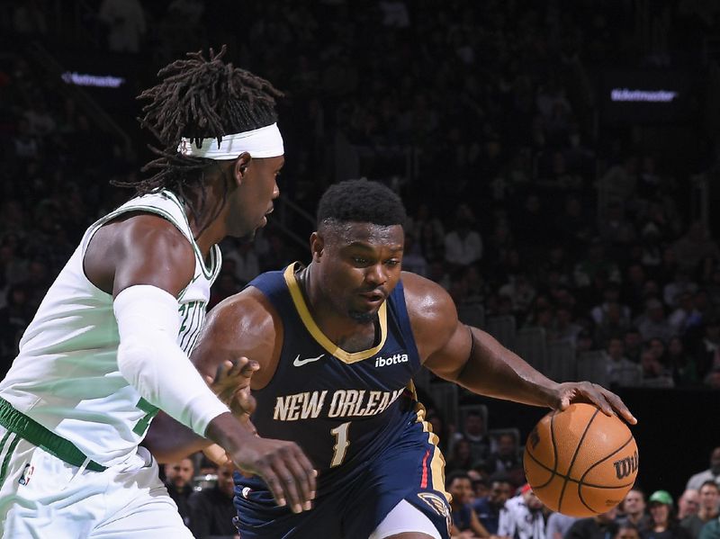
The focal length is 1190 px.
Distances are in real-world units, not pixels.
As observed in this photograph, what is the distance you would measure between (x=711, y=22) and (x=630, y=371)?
813 centimetres

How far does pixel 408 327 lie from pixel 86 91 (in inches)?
464

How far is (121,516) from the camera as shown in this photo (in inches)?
124

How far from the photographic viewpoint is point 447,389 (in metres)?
12.4

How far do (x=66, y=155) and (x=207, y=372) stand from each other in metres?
10.2

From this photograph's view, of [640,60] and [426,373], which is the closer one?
[426,373]

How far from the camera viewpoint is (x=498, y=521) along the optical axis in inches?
382

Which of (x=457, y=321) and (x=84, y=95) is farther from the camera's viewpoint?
(x=84, y=95)

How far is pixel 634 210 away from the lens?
15.2 meters

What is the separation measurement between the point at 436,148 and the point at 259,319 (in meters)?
11.4

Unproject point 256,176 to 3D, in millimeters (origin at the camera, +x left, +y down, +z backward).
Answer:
(295, -263, -3367)

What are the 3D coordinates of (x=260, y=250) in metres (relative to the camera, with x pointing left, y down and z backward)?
(1.10, -0.21, -13.09)

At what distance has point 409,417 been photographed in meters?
4.71

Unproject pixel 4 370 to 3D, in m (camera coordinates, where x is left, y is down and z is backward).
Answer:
(3.10, 0.88, -10.38)

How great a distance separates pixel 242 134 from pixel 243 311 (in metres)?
1.03

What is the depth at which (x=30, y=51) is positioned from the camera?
14.8m

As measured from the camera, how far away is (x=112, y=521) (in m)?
3.15

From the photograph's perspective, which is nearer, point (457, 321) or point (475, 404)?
point (457, 321)

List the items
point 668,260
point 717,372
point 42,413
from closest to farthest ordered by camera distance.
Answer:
point 42,413 < point 717,372 < point 668,260

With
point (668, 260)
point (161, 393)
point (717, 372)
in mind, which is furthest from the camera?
point (668, 260)

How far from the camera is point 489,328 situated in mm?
12602

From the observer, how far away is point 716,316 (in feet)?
42.1

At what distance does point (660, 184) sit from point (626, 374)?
4.41 meters
